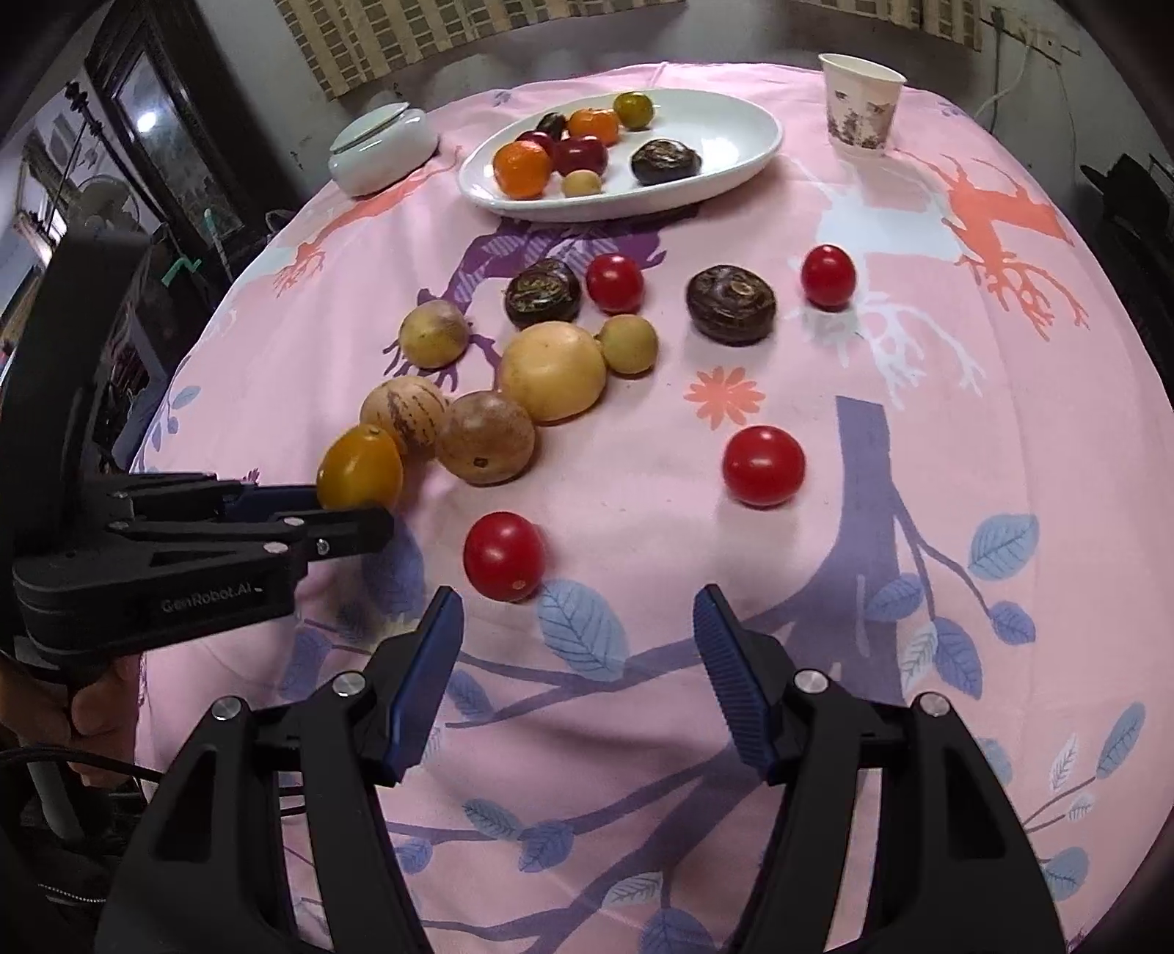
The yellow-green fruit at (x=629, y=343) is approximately 2.5 cm in width.
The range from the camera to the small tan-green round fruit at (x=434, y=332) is 21.8 cm.
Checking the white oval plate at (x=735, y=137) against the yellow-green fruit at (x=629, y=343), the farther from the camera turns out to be the white oval plate.
